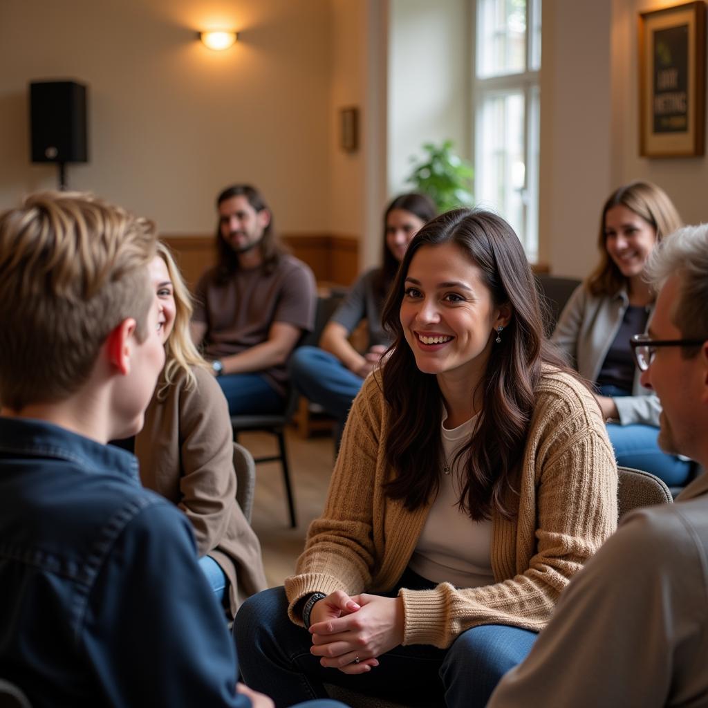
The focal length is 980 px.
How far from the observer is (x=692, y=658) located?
3.18ft

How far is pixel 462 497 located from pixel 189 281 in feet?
18.3

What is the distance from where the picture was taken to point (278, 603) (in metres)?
1.76

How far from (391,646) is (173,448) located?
0.67 meters

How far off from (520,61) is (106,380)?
16.0ft

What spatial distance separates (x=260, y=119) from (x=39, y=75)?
1.54 m

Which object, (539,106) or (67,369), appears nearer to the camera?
(67,369)

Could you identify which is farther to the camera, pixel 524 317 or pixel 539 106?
pixel 539 106

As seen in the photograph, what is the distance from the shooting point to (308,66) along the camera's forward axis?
7145 mm

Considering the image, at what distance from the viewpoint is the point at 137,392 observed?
106cm

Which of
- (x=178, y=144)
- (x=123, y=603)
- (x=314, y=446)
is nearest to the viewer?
(x=123, y=603)

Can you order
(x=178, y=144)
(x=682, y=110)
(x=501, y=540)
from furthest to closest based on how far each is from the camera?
(x=178, y=144) > (x=682, y=110) > (x=501, y=540)

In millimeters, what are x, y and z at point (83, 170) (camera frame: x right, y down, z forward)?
(-1883, -1277, 6793)

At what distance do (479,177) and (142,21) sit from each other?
8.75ft

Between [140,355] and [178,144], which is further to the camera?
[178,144]

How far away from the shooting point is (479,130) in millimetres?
5961

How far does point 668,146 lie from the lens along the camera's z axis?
12.2 ft

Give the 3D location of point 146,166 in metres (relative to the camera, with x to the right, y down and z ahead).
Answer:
(-1.47, -1.33, 6.90)

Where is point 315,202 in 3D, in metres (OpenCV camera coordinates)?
(-0.29, -1.14, 7.35)

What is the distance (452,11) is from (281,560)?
3761mm

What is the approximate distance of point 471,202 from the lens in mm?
5602

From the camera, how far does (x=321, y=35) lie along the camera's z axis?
281 inches

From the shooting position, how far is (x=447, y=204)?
5441mm
